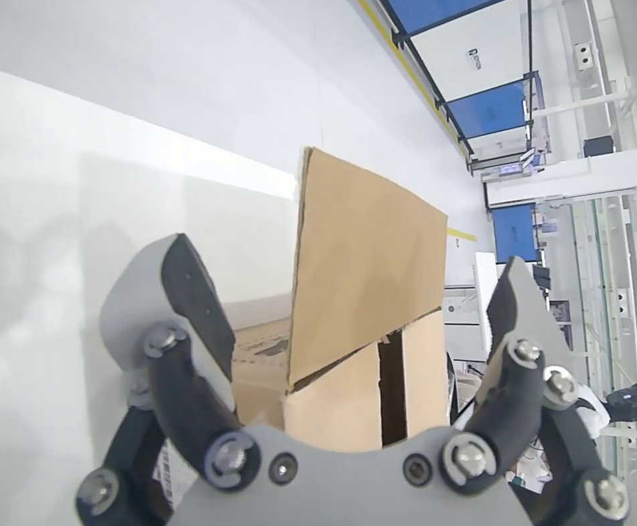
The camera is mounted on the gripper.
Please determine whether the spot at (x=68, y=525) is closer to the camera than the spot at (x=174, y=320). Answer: No
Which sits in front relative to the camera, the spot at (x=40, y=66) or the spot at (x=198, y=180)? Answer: The spot at (x=198, y=180)
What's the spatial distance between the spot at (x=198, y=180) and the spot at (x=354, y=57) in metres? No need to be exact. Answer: Approximately 2.17 meters
